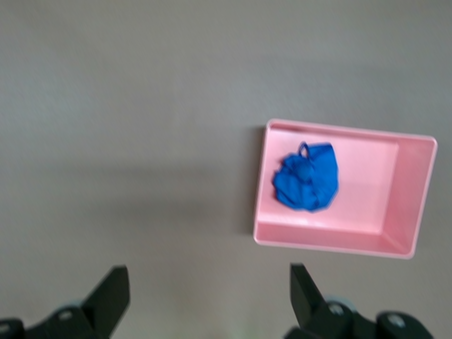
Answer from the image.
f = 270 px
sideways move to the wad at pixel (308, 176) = right: 183 mm
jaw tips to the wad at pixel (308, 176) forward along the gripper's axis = 408 mm
